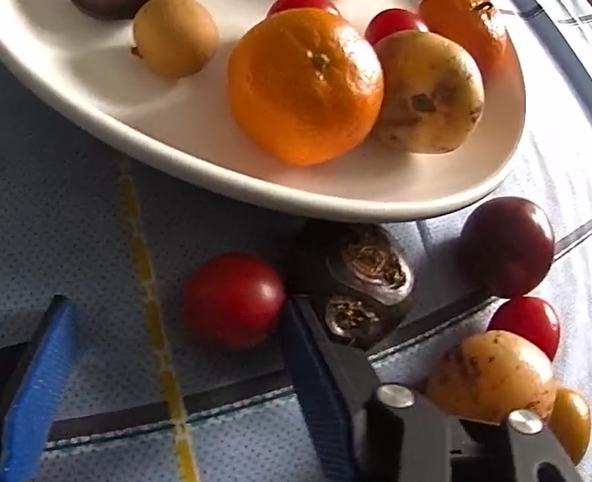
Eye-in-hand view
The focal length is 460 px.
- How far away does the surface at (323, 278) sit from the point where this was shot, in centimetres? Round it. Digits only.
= 13
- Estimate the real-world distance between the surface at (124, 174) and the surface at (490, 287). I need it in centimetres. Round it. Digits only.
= 14
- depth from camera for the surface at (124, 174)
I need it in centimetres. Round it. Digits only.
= 14
